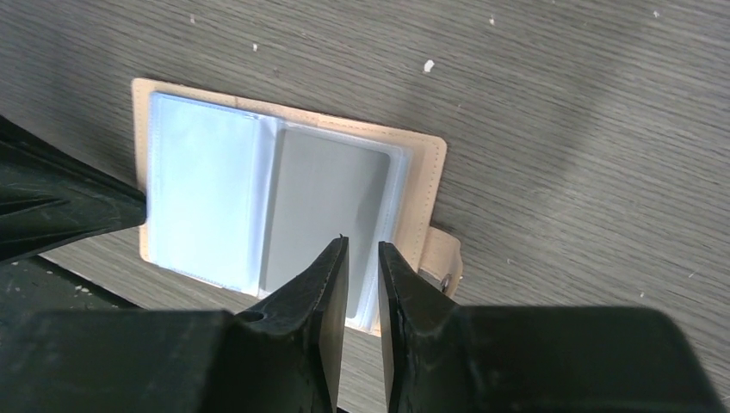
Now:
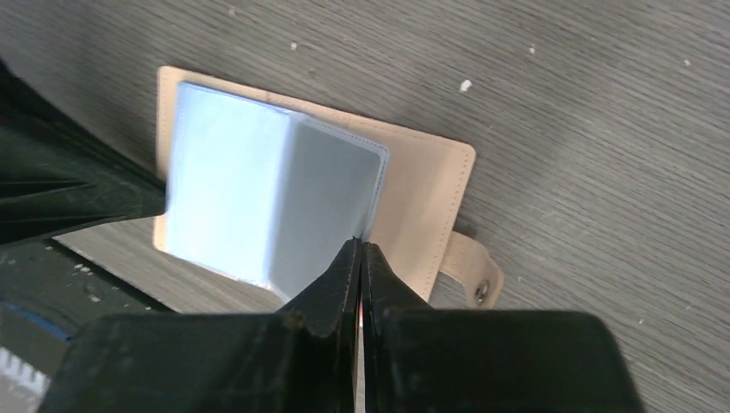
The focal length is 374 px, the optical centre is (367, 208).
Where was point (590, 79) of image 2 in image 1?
[556, 44]
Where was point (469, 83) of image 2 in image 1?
[432, 62]
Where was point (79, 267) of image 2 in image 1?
[79, 288]
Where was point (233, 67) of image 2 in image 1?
[200, 75]
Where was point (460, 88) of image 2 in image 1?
[423, 69]
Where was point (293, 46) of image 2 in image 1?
[255, 46]
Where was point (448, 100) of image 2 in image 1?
[413, 82]
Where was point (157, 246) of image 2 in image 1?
[143, 258]
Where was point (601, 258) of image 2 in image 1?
[591, 231]
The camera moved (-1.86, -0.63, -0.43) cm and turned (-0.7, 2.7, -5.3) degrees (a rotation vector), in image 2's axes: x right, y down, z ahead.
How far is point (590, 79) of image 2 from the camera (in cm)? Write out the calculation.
In image 1: (556, 44)
Lens distortion: small
Corrected for the turn = (556, 44) rotated by (0.7, -2.7, 5.3) degrees = (549, 59)
Disparity in x = 549 - 590 = -41 px
Pixels from centre = 549 - 367 = 182 px
Depth = (focal length * move right - pixels from centre * move ahead) / disparity = (374 * (-1.86) - 182 * (-0.43)) / (-41) = (-695.64 - (-78.26)) / (-41) = -617.38 / (-41) = 15.1 cm
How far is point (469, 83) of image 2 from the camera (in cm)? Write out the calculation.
In image 1: (432, 62)
Lens distortion: small
Corrected for the turn = (432, 62) rotated by (0.7, -2.7, 5.3) degrees = (428, 64)
Disparity in x = 428 - 469 = -41 px
Pixels from centre = 428 - 367 = 61 px
Depth = (focal length * move right - pixels from centre * move ahead) / disparity = (374 * (-1.86) - 61 * (-0.43)) / (-41) = (-695.64 - (-26.23)) / (-41) = -669.41 / (-41) = 16.3 cm
